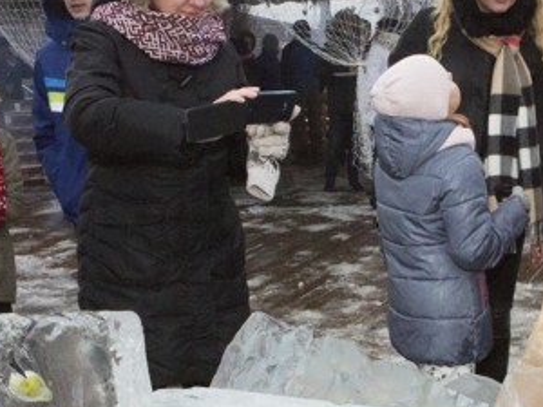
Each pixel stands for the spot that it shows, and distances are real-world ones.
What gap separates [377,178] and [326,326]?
85.3 inches

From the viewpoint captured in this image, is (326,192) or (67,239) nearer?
(67,239)

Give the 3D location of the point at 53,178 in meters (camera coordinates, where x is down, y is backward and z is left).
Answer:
(-0.09, -3.60, 0.83)

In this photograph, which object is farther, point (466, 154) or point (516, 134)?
point (516, 134)

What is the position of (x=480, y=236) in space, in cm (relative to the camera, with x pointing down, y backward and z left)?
(8, -217, -52)

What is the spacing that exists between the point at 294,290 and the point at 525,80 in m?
2.79

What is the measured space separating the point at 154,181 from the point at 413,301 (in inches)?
28.4

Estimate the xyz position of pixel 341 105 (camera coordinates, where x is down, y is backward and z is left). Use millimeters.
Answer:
(-947, -8850, -690)

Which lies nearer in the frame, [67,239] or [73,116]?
[73,116]

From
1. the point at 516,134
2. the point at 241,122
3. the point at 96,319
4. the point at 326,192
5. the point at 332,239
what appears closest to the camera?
the point at 96,319

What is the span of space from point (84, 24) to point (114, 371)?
1.33 metres

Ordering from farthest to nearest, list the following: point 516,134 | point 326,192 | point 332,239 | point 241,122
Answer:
point 326,192, point 332,239, point 516,134, point 241,122

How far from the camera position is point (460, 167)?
7.18 feet

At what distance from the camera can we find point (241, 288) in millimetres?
2352

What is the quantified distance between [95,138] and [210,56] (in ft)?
1.18

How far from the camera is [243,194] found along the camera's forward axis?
902cm

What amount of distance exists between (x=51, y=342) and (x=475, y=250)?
135 cm

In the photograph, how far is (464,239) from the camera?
2.18m

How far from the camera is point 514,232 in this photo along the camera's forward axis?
224cm

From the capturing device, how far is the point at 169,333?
2239 millimetres

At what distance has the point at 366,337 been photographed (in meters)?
4.23

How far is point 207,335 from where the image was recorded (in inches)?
89.3

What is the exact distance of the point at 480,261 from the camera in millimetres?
2197
